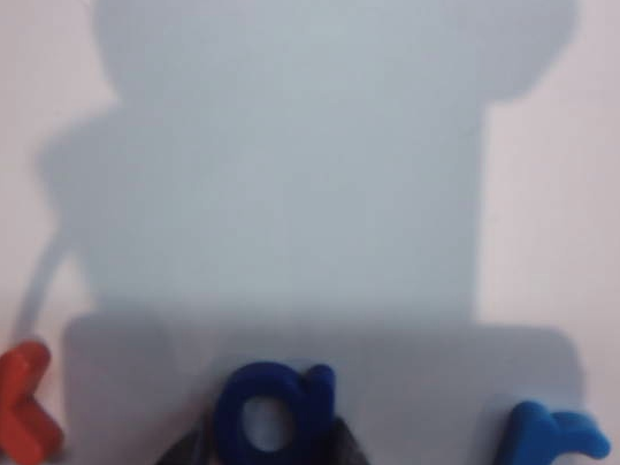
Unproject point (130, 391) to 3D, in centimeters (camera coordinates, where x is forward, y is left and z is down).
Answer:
(10.4, 3.5, 3.1)

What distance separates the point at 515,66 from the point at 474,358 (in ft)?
0.175

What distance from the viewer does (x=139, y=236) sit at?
0.099 meters

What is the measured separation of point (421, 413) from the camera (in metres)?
0.101

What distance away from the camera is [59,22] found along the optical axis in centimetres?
9.3

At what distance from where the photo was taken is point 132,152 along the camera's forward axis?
0.316 feet

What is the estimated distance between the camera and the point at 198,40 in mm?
92

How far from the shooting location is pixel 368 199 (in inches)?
3.74

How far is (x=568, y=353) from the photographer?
0.319ft

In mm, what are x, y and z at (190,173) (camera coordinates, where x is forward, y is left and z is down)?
(96, 22, -11)

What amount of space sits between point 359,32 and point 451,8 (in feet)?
0.052

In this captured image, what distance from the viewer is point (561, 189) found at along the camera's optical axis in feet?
0.303

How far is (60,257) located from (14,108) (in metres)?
0.028

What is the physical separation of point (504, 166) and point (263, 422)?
0.214ft

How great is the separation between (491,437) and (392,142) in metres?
0.060

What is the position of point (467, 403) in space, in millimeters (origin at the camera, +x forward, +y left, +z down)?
(100, -30, 33)

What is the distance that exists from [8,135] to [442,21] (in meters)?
0.081

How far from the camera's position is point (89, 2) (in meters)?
0.092
